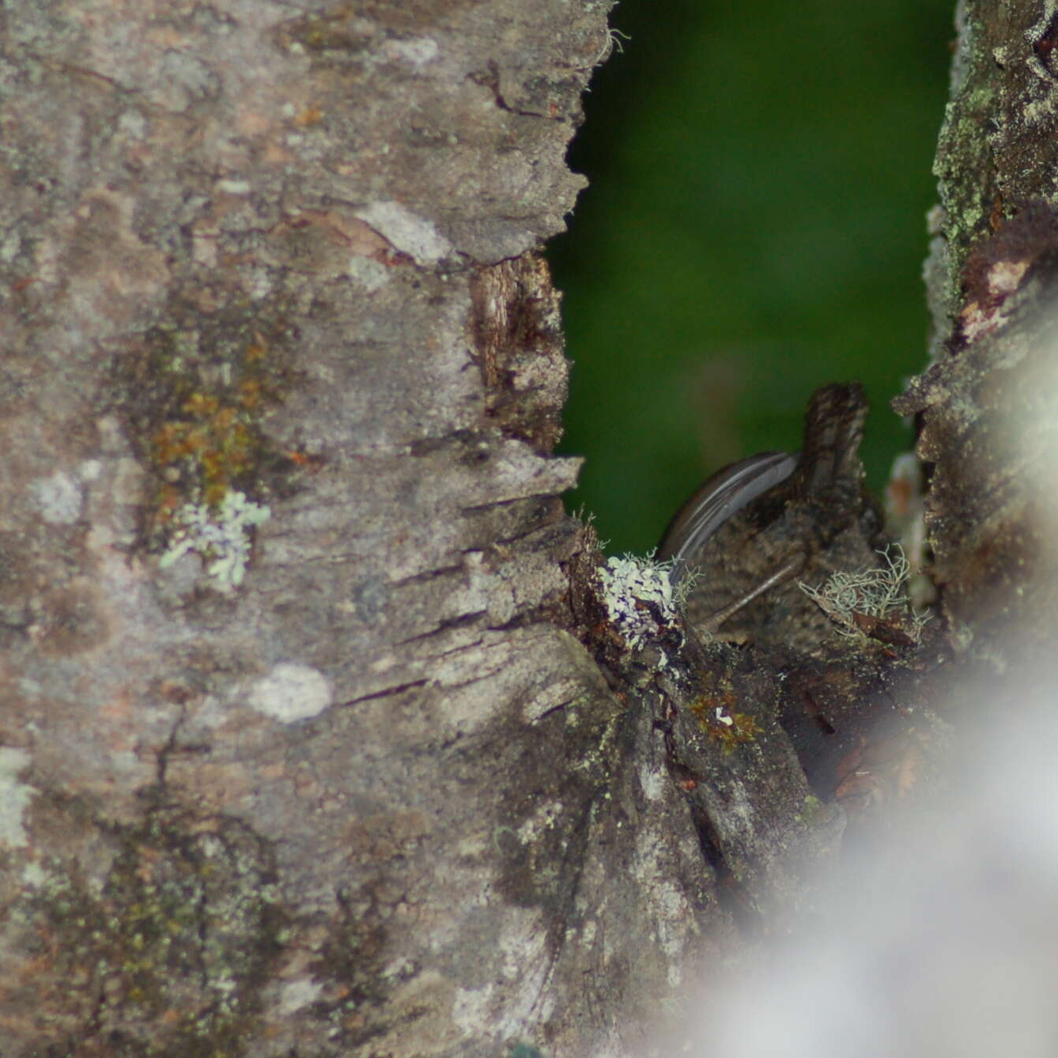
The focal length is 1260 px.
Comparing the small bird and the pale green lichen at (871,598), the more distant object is the small bird.
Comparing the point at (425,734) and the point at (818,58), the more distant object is the point at (818,58).
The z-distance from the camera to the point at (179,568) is 0.194 meters.
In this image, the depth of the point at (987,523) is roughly 0.216 meters.
